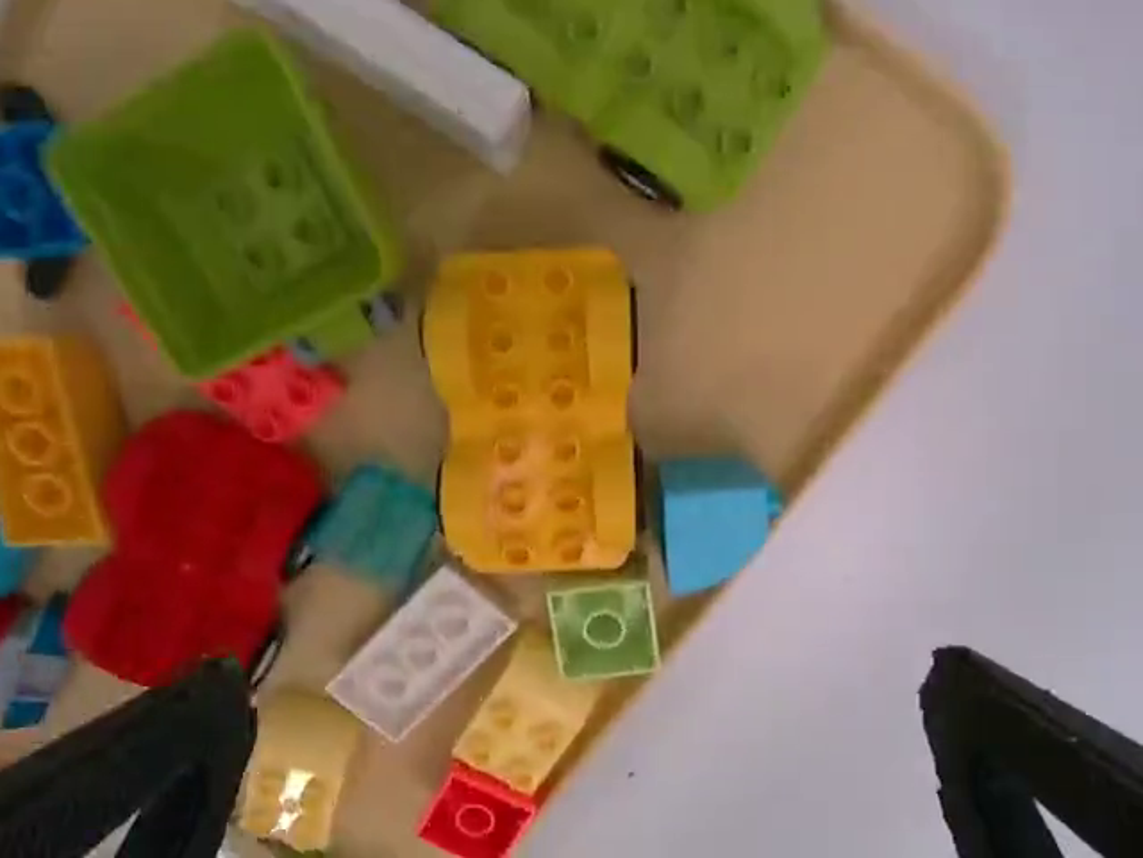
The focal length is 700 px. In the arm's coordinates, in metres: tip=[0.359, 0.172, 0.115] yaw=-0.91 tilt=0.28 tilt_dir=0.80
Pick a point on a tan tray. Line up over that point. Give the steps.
Tan tray: pixel (783, 302)
Where the gripper would land: (604, 485)
Error right in the picture ≈ 0.056 m
Error up in the picture ≈ 0.052 m
Picture right, in the arm's axes = (cos(yaw), sin(yaw)) = (cos(-0.91), sin(-0.91)) = (0.614, -0.790)
Picture up, in the arm's axes = (-sin(yaw), cos(yaw)) = (0.790, 0.614)
Move = error right × picture right + error up × picture up = 0.056 × (0.614, -0.790) + 0.052 × (0.790, 0.614) = (0.075, -0.012) m
New position = tip + move = (0.359, 0.172) + (0.075, -0.012) = (0.434, 0.160) m
Distance to move = √(0.075² + (-0.012)²) = 0.076 m
Lined up to begin with (within 0.02 m)? 0.076 ≥ 0.02, so no
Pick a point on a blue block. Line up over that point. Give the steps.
Blue block: pixel (720, 504)
Where the gripper would land: (604, 485)
Error right in the picture ≈ 0.034 m
Error up in the picture ≈ -0.005 m
Picture right, in the arm's axes = (cos(yaw), sin(yaw)) = (cos(-0.91), sin(-0.91)) = (0.614, -0.790)
Picture up, in the arm's axes = (-sin(yaw), cos(yaw)) = (0.790, 0.614)
Move = error right × picture right + error up × picture up = 0.034 × (0.614, -0.790) + (-0.005) × (0.790, 0.614) = (0.017, -0.030) m
New position = tip + move = (0.359, 0.172) + (0.017, -0.030) = (0.376, 0.142) m
Distance to move = √(0.017² + (-0.030)²) = 0.034 m
Lined up to begin with (within 0.02 m)? 0.034 ≥ 0.02, so no
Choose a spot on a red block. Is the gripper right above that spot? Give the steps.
Red block: pixel (208, 504)
Where the gripper would land: (604, 485)
Error right in the picture ≈ -0.124 m
Error up in the picture ≈ -0.008 m
Picture right, in the arm's axes = (cos(yaw), sin(yaw)) = (cos(-0.91), sin(-0.91)) = (0.614, -0.790)
Picture up, in the arm's axes = (-sin(yaw), cos(yaw)) = (0.790, 0.614)
Move = error right × picture right + error up × picture up = -0.124 × (0.614, -0.790) + (-0.008) × (0.790, 0.614) = (-0.082, 0.093) m
New position = tip + move = (0.359, 0.172) + (-0.082, 0.093) = (0.277, 0.265) m
Distance to move = √((-0.082)² + 0.093²) = 0.124 m
Lined up (within 0.02 m)? 0.124 ≥ 0.02, so no
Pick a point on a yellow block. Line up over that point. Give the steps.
Yellow block: pixel (61, 415)
Where the gripper would land: (604, 485)
Error right in the picture ≈ -0.167 m
Error up in the picture ≈ 0.020 m
Picture right, in the arm's axes = (cos(yaw), sin(yaw)) = (cos(-0.91), sin(-0.91)) = (0.614, -0.790)
Picture up, in the arm's axes = (-sin(yaw), cos(yaw)) = (0.790, 0.614)
Move = error right × picture right + error up × picture up = -0.167 × (0.614, -0.790) + 0.020 × (0.790, 0.614) = (-0.087, 0.144) m
New position = tip + move = (0.359, 0.172) + (-0.087, 0.144) = (0.272, 0.316) m
Distance to move = √((-0.087)² + 0.144²) = 0.168 m
Lined up to begin with (within 0.02 m)? 0.168 ≥ 0.02, so no
